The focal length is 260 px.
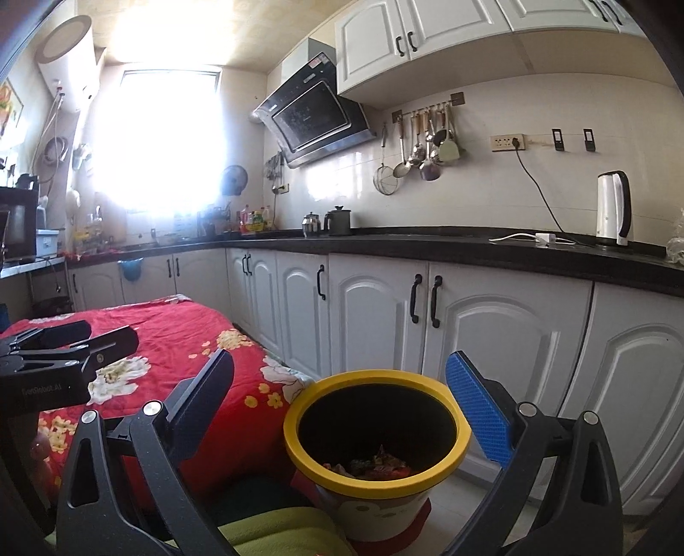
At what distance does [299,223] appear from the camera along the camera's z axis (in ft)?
6.64

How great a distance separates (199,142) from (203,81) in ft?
2.71

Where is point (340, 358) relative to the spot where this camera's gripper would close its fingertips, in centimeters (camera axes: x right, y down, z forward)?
(0.1, 24.9, 80.6)

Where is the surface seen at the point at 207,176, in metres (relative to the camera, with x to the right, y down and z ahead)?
(-1.254, -0.981, 2.114)

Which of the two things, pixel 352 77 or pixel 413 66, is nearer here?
pixel 413 66

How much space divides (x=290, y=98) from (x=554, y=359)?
1847mm

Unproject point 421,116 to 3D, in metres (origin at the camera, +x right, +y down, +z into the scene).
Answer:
(0.408, -0.823, 1.085)

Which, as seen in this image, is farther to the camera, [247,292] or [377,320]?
[247,292]

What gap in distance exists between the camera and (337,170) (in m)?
1.63

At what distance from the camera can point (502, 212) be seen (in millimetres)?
907

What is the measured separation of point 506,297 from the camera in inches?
18.28

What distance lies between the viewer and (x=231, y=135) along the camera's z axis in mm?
2190

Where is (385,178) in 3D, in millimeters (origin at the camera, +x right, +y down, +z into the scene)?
(237, -534, 1294)

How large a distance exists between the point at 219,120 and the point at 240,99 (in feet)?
1.24

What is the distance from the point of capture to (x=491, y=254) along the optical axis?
1.521 ft

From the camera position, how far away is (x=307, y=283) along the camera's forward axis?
1.03 m

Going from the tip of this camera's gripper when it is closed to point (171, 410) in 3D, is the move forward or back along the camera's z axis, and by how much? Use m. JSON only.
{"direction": "back", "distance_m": 0.059}

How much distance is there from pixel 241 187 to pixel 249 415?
244.3 centimetres

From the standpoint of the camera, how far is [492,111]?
2.696 ft

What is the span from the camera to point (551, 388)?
0.38 meters

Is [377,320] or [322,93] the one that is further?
[322,93]

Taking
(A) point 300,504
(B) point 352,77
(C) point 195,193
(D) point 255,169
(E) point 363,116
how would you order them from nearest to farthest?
1. (A) point 300,504
2. (B) point 352,77
3. (E) point 363,116
4. (C) point 195,193
5. (D) point 255,169

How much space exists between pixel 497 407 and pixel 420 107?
141.7 centimetres

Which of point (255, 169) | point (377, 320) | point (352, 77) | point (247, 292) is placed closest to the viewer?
point (377, 320)

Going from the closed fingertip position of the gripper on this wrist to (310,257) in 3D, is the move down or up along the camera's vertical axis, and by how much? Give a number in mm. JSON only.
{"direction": "up", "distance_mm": 125}

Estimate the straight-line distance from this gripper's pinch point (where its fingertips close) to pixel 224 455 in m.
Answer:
0.26

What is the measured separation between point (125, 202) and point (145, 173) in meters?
0.32
